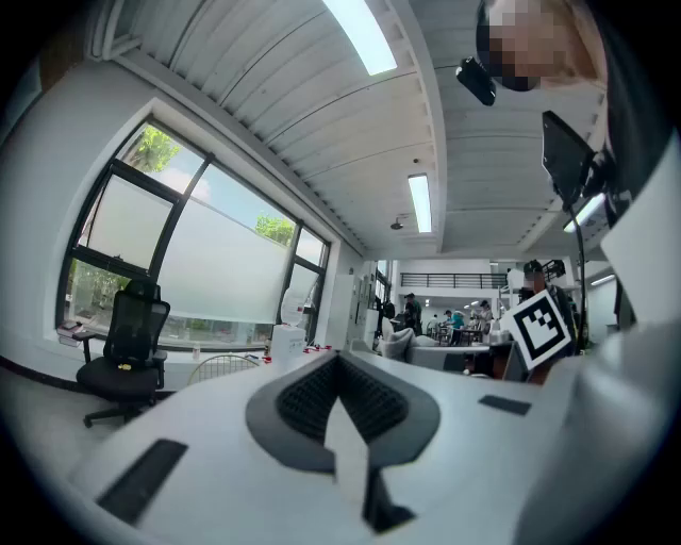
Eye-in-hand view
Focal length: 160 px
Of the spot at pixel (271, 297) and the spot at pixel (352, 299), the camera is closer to the spot at pixel (271, 297).
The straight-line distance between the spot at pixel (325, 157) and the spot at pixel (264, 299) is 2.06 m.
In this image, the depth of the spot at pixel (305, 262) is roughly 2.86 m.
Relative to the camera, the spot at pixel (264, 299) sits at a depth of 2.16 m.
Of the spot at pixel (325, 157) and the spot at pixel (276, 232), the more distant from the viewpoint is the spot at pixel (276, 232).
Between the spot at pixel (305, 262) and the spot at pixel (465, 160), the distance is 2.77 m.
